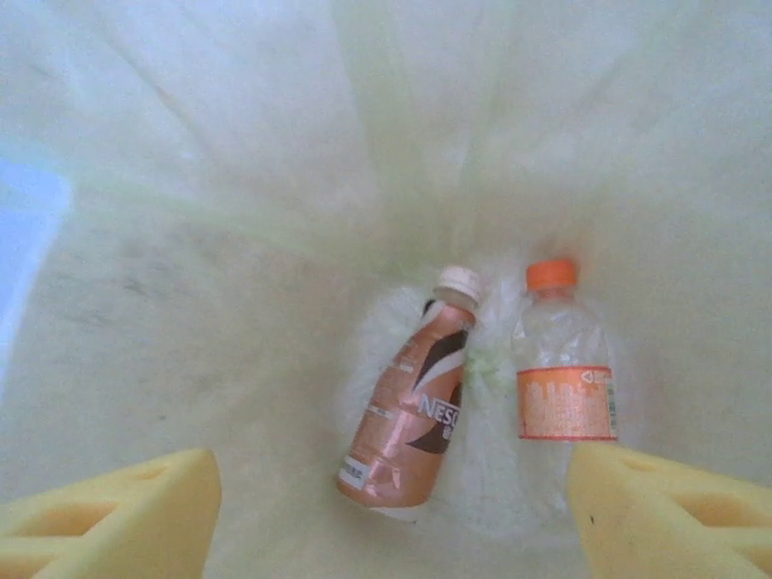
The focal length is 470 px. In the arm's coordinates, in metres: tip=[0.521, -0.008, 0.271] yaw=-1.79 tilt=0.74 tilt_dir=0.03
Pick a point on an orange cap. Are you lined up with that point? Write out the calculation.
Orange cap: pixel (553, 275)
Going straight down, the gripper lands at: (471, 432)
Error right in the picture ≈ 0.060 m
Error up in the picture ≈ 0.095 m
Picture right, in the arm's axes = (cos(yaw), sin(yaw)) = (cos(-1.79), sin(-1.79)) = (-0.217, -0.976)
Picture up, in the arm's axes = (-sin(yaw), cos(yaw)) = (0.976, -0.217)
Move = error right * picture right + error up * picture up = 0.060 * (-0.217, -0.976) + 0.095 * (0.976, -0.217) = (0.080, -0.079) m
Target = tip + move = (0.521, -0.008) + (0.080, -0.079) = (0.601, -0.087) m
Distance to move = sqrt(0.080^2 + (-0.079)^2) = 0.112 m
Lined up (within 0.02 m)? 0.112 >= 0.02, so no
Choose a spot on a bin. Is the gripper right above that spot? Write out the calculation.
Bin: pixel (181, 181)
Going straight down, the gripper lands at: (471, 432)
Error right in the picture ≈ -0.077 m
Error up in the picture ≈ 0.088 m
Picture right, in the arm's axes = (cos(yaw), sin(yaw)) = (cos(-1.79), sin(-1.79)) = (-0.217, -0.976)
Picture up, in the arm's axes = (-sin(yaw), cos(yaw)) = (0.976, -0.217)
Move = error right * picture right + error up * picture up = -0.077 * (-0.217, -0.976) + 0.088 * (0.976, -0.217) = (0.103, 0.056) m
Target = tip + move = (0.521, -0.008) + (0.103, 0.056) = (0.624, 0.048) m
Distance to move = sqrt(0.103^2 + 0.056^2) = 0.117 m
Lined up (within 0.02 m)? 0.117 >= 0.02, so no
